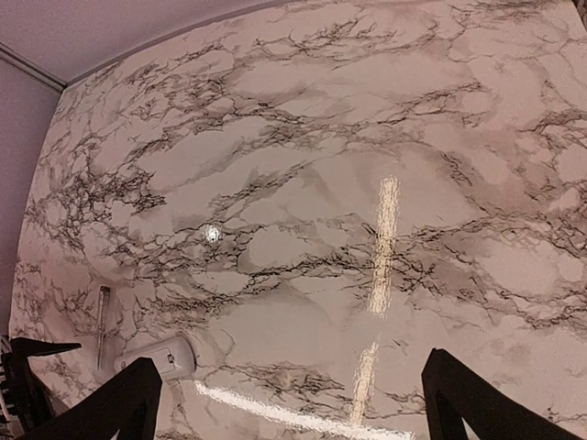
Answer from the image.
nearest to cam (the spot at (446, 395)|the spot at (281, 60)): the spot at (446, 395)
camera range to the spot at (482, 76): 27.3 cm
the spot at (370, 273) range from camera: 28.0 cm
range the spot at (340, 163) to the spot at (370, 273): 11.4 cm
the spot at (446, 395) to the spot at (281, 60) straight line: 40.1 cm
